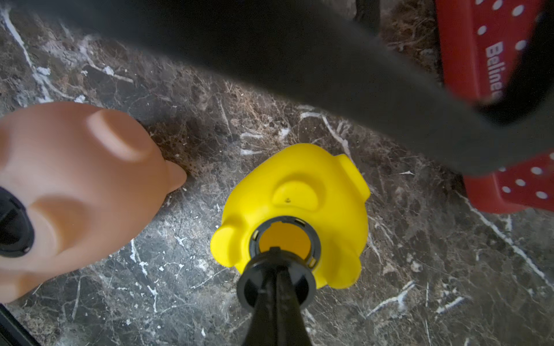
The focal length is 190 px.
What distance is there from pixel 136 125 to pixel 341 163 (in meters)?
0.150

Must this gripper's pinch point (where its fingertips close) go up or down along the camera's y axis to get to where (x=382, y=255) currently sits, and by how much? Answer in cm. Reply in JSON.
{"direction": "down", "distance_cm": 4.4}

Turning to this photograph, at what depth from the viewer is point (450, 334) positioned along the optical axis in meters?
0.252

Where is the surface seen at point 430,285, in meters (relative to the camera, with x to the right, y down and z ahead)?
(0.194, 0.134, 0.244)

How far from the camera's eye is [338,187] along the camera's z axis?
123 mm

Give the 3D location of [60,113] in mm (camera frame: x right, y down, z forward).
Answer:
(-132, -33, 118)

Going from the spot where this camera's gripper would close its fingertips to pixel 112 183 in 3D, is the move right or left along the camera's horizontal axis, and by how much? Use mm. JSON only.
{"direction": "left", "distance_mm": 100}

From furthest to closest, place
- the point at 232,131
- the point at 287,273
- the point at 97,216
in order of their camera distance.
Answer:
the point at 232,131
the point at 97,216
the point at 287,273

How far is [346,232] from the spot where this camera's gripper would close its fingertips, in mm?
54

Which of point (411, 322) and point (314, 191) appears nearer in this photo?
point (314, 191)

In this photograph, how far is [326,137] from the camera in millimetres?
216

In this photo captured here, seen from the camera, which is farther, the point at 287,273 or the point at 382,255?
the point at 382,255

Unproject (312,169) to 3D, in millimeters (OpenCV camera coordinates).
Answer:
(23, -2, 123)

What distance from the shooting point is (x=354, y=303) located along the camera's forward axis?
23.7cm

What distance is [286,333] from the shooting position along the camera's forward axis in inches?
2.37

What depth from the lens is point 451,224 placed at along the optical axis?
9.40 inches

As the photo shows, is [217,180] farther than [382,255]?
No

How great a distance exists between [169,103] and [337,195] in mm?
185

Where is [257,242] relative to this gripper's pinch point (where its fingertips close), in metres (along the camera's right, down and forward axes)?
(-0.013, -0.008, 0.032)

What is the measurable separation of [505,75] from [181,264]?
0.350m

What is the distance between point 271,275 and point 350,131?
17.8 cm

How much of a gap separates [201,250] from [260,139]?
0.436 ft

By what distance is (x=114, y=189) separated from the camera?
11.8 cm

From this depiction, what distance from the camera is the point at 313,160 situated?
128mm

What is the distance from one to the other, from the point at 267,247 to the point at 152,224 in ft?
0.498

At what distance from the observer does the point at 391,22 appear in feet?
0.693

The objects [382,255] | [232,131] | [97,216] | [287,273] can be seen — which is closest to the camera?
[287,273]
